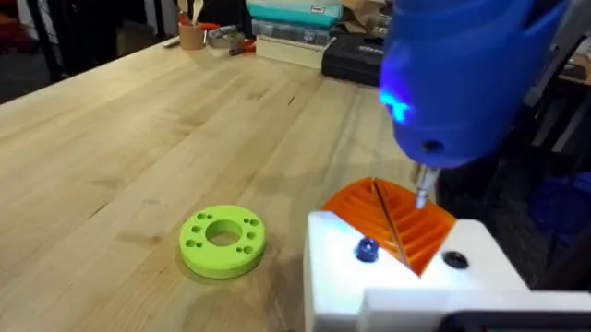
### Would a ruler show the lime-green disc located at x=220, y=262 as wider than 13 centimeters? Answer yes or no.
No.

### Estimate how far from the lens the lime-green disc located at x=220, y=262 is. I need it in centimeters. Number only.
31.7

